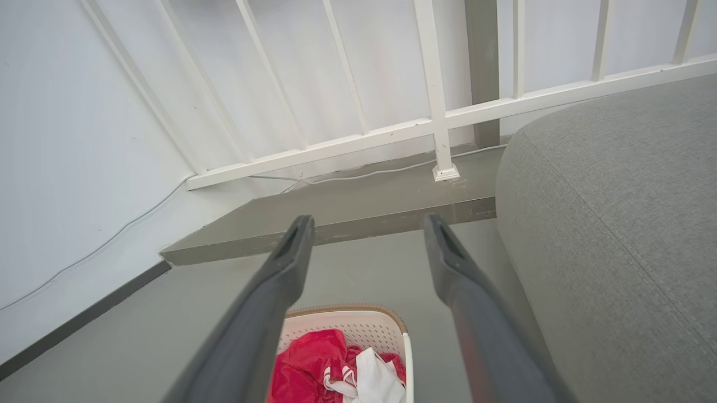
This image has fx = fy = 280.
nearer to lens (the sofa at (617, 224) / the basket at (347, 324)): the sofa
